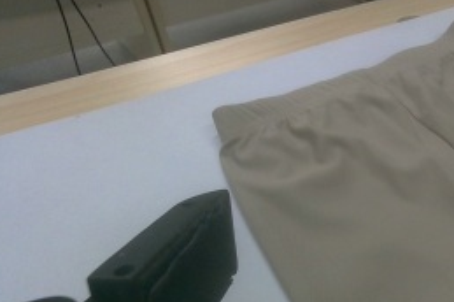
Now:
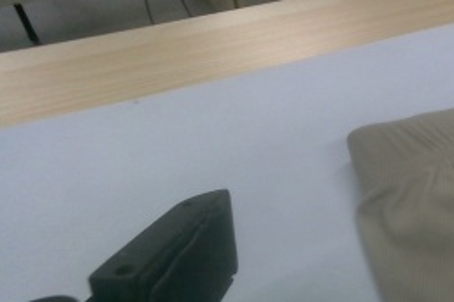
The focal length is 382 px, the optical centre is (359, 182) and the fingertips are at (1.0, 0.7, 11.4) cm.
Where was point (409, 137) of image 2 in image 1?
[250, 111]
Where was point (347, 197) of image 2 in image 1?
[214, 149]
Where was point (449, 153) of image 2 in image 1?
[275, 117]
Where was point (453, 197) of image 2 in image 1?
[274, 138]
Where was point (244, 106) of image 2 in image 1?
[152, 110]
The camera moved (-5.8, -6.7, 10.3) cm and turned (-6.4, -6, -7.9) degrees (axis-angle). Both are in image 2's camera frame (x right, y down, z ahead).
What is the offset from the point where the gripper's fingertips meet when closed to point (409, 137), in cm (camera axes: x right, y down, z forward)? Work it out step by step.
Same point in image 1: (250, 111)
Lens distortion: small
Corrected for the turn = (250, 111) rotated by (6.4, 6, 7.9) degrees = (303, 56)
Parallax in x = 303 - 409 = -106 px
Pixels from centre = 303 - 359 = -56 px
Depth = (focal length * move right - pixels from centre * move ahead) / parallax = (382 * (-5.8) - (-56) * 10.3) / (-106) = (-2215.6 - (-576.8)) / (-106) = -1638.8 / (-106) = 15.5 cm
Right of the camera = (x - centre x) * depth / focal length = (409 - 359) * 15.5 / 382 = 2.0 cm
Down from the camera = (y - centre y) * depth / focal length = (137 - 182) * 15.5 / 382 = -1.8 cm
From the fingertips = (right, down, depth) - fingertips = (2.0, -1.8, 15.5) - (1.0, 0.7, 11.4) = (1.0, -2.5, 4.1) cm
Would the fingertips close on that exact spot? no
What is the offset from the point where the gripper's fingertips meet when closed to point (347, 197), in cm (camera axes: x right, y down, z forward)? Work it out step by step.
Same point in image 1: (214, 149)
Lens distortion: small
Corrected for the turn = (214, 149) rotated by (6.4, 6, 7.9) degrees = (265, 91)
Parallax in y = 91 - 197 = -106 px
Pixels from centre = 91 - 182 = -91 px
Depth = (focal length * move down - pixels from centre * move ahead) / parallax = (382 * (-6.7) - (-91) * 10.3) / (-106) = (-2559.4 - (-937.3)) / (-106) = -1622.1 / (-106) = 15.3 cm
Right of the camera = (x - centre x) * depth / focal length = (347 - 359) * 15.3 / 382 = -0.5 cm
Down from the camera = (y - centre y) * depth / focal length = (197 - 182) * 15.3 / 382 = 0.6 cm
From the fingertips = (right, down, depth) - fingertips = (-0.5, 0.6, 15.3) - (1.0, 0.7, 11.4) = (-1.5, -0.1, 3.9) cm
Would the fingertips close on that exact spot? no
